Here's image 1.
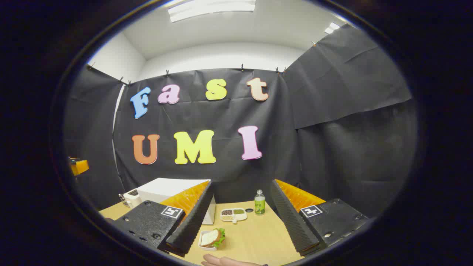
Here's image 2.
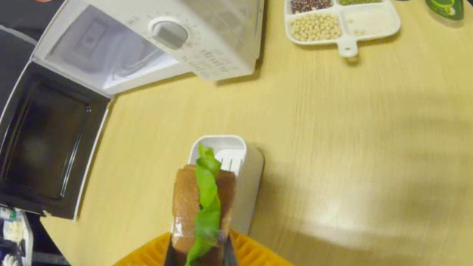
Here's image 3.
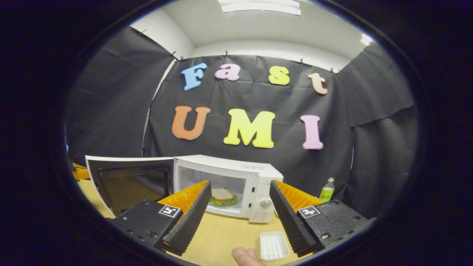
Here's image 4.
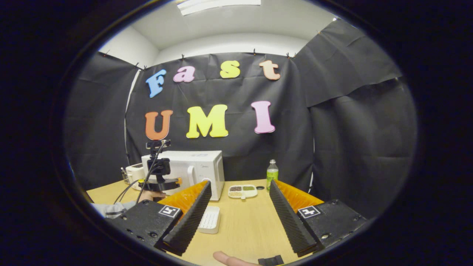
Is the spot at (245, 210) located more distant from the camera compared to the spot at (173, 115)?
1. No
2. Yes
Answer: 1.
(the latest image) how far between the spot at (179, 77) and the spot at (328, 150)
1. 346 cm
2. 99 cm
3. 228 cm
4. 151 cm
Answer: 4.
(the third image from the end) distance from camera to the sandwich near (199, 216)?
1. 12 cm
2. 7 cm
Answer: 1.
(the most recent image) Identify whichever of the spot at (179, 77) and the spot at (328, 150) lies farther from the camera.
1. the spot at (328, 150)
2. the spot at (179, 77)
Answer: 2.
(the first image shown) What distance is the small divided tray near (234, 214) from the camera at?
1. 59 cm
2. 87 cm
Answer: 1.
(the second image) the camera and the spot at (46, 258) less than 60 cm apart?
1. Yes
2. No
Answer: 2.
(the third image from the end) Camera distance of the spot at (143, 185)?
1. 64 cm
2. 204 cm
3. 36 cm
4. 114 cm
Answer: 3.
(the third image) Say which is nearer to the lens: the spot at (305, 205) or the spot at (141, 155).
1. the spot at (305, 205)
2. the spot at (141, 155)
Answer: 1.
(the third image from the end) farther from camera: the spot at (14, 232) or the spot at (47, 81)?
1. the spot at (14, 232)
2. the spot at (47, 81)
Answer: 1.
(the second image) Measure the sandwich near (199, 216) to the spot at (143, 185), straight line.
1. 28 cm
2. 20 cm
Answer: 1.
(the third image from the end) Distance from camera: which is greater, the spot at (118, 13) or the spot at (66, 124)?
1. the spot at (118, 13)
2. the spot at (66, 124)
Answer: 2.
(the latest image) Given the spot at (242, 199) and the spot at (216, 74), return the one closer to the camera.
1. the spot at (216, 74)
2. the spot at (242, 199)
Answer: 2.
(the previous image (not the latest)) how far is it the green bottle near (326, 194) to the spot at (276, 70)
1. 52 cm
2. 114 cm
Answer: 2.
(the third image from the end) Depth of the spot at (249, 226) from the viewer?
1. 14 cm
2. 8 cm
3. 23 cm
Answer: 3.
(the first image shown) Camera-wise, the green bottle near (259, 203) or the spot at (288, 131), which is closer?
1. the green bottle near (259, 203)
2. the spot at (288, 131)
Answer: 1.
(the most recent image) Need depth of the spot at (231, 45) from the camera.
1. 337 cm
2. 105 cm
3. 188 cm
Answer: 2.
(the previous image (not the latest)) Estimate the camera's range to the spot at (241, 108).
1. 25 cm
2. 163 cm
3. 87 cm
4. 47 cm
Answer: 3.
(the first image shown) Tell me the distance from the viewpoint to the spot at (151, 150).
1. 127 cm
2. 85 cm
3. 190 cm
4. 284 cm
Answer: 2.
